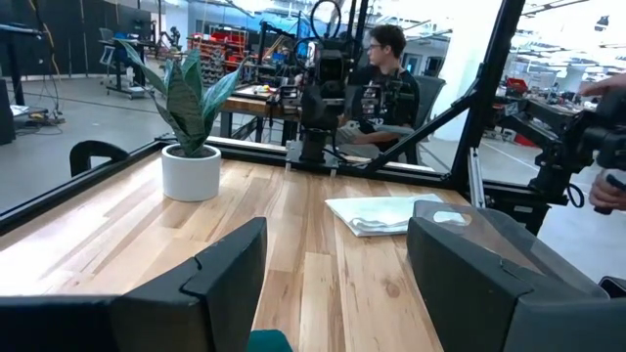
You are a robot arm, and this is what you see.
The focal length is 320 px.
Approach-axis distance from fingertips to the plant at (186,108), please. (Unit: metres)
0.390 metres.
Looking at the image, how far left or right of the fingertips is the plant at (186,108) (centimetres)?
20.7 centimetres left.
